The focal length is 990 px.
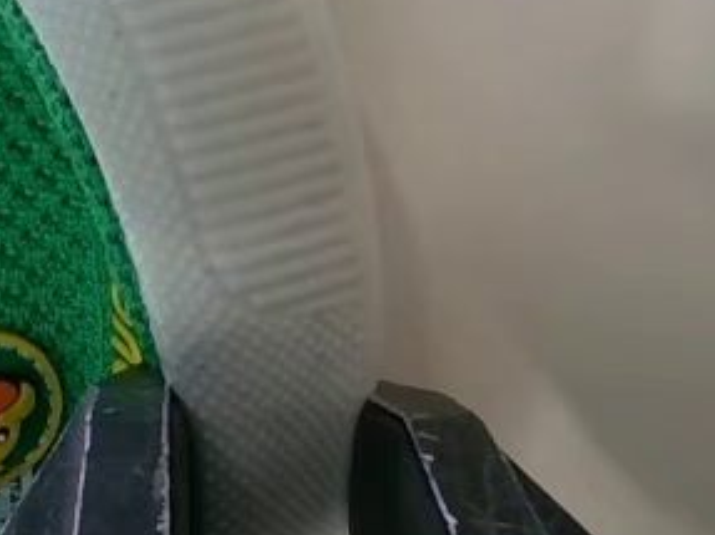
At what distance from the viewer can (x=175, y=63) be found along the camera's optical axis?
7.8 centimetres

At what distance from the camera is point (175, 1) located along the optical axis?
7.8 cm

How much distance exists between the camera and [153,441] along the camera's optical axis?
7.4cm

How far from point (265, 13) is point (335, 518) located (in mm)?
46

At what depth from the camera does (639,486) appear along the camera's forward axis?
107mm

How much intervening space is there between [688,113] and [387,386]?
43 millimetres

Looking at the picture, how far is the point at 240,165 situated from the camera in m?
0.080

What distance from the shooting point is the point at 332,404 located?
87 mm

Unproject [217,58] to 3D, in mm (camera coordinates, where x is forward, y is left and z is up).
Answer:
(78, 11, 16)

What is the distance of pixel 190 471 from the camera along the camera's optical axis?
0.085 m

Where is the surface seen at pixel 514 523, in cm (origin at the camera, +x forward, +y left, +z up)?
(7.3, -1.1, -1.9)

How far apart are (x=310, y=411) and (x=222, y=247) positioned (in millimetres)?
17

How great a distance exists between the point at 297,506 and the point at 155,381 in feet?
0.060

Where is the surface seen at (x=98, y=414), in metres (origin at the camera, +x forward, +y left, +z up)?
(0.079, 0.021, -0.012)

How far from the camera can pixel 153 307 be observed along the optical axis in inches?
3.28

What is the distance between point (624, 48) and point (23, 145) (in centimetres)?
7.0

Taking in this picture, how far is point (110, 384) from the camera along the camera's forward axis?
3.40 inches

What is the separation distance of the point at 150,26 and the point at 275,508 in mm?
44
